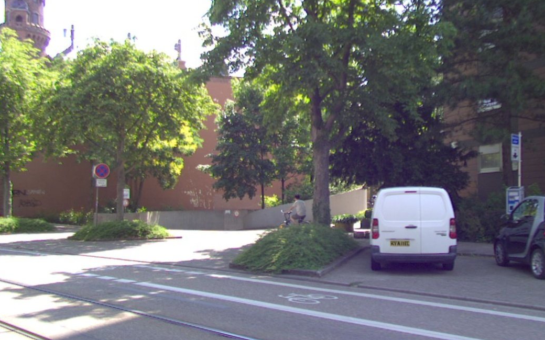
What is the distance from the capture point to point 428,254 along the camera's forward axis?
33.5 feet

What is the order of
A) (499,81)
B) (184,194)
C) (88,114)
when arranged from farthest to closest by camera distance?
(184,194) → (88,114) → (499,81)

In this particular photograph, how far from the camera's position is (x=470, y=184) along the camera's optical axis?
60.0 ft

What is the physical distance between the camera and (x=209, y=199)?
46.4 m

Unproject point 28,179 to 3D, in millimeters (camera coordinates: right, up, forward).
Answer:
(-18951, -733, 41798)

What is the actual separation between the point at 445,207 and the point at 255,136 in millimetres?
27037

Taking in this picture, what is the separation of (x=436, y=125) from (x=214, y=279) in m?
10.5

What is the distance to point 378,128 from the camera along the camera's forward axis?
18.6m

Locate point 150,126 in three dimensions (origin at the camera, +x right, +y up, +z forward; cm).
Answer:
(-552, 189, 2418)

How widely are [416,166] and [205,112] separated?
9.99 m

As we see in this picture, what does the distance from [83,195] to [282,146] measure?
18148mm

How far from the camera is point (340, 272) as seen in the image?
1086 centimetres

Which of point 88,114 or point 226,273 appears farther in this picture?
point 88,114

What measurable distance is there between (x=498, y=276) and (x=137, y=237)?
15.5m

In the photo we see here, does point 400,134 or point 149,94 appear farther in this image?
point 149,94

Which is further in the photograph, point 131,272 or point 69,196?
point 69,196

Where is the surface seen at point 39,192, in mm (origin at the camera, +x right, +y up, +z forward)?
(-18240, -1772, 42001)

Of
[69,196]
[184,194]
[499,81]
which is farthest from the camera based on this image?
[184,194]

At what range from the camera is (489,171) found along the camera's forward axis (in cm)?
2326

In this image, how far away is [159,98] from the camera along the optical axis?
24110 mm

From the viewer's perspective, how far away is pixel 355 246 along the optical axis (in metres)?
14.5

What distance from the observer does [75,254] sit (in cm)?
1684

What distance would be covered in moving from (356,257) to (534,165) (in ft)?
38.4
